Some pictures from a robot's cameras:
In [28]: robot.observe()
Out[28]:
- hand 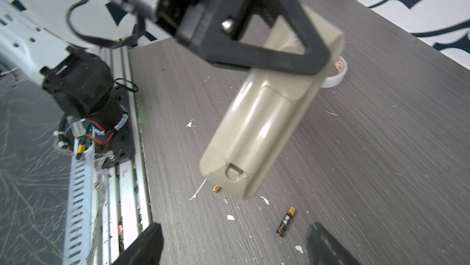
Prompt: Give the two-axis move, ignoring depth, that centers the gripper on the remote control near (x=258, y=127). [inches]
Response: right: 0.7 inches and up: 1.0 inches

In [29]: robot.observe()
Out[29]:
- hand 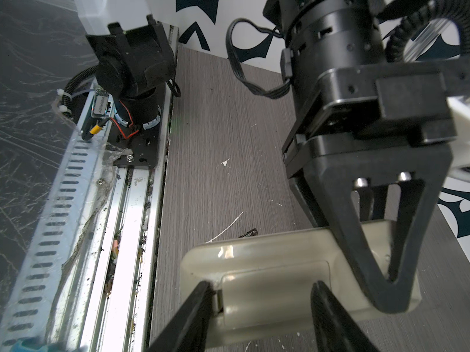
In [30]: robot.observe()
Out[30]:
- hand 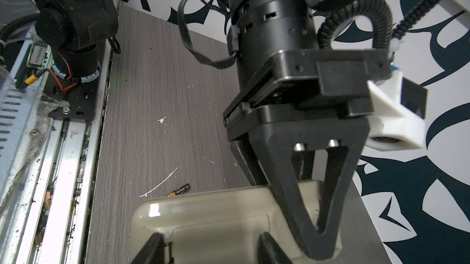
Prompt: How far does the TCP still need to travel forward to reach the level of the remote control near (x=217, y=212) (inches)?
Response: 0.5 inches

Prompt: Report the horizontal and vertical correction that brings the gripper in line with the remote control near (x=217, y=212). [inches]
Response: right: 0.2 inches and up: 0.2 inches

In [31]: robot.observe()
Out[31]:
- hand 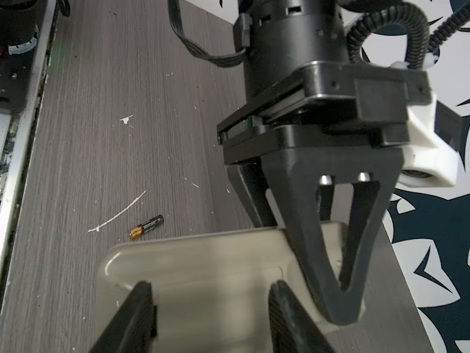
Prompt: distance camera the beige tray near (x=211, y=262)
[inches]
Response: 4.5 inches

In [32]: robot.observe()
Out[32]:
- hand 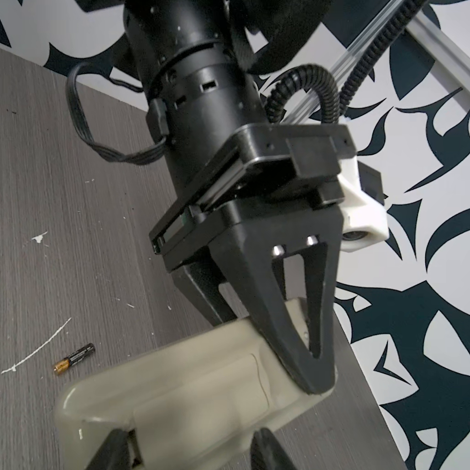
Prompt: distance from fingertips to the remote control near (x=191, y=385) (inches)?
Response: 0.9 inches

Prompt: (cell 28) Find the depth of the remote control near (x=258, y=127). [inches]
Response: 5.2 inches

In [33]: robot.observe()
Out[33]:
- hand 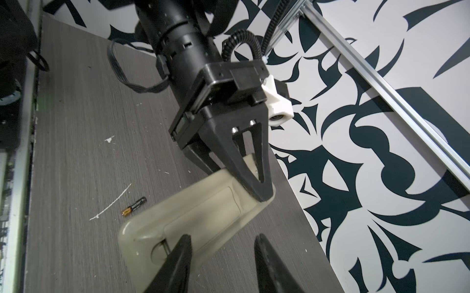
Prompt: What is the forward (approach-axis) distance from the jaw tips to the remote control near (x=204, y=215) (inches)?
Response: 0.9 inches

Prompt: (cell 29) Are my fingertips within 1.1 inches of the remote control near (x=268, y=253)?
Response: yes

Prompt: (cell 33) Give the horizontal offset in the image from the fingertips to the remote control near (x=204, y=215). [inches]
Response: left: 0.5 inches

